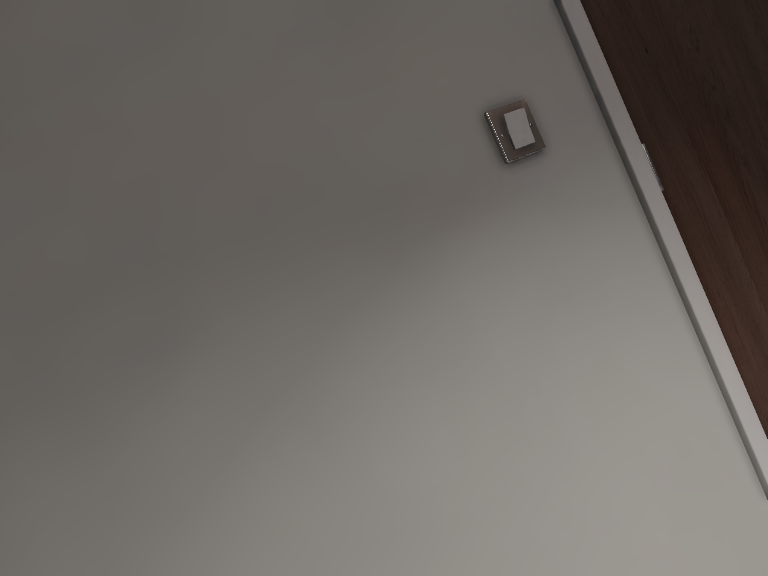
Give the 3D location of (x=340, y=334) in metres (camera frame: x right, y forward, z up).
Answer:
(-0.056, 0.679, -0.059)

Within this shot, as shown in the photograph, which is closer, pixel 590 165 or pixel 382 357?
pixel 382 357

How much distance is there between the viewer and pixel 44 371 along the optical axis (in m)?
0.548

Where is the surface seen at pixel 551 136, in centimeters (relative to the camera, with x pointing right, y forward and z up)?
(27.4, 87.0, 24.8)

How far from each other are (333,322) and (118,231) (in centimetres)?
26.9

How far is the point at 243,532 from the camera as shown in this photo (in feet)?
1.970

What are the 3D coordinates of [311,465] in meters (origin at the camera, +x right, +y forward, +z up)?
(-0.087, 0.641, -0.214)

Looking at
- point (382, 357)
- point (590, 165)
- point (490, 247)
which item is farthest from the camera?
point (590, 165)

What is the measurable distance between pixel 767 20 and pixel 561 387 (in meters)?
1.008

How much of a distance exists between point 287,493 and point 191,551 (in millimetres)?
116

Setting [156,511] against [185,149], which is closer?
[156,511]

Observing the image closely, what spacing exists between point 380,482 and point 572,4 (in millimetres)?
839

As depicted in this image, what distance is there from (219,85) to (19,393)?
1.360 feet

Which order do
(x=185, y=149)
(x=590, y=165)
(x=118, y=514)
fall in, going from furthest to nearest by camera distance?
(x=590, y=165) → (x=185, y=149) → (x=118, y=514)

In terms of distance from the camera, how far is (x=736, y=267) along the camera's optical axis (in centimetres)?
100.9

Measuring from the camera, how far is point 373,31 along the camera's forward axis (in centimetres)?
76.5

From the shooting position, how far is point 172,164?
628 mm

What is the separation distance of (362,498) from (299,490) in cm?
8.2

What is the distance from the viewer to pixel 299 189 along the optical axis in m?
0.686

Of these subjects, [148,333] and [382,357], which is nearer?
[148,333]

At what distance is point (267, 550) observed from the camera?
607mm

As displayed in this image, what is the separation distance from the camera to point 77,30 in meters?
0.609

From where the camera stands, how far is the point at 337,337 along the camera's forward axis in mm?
677
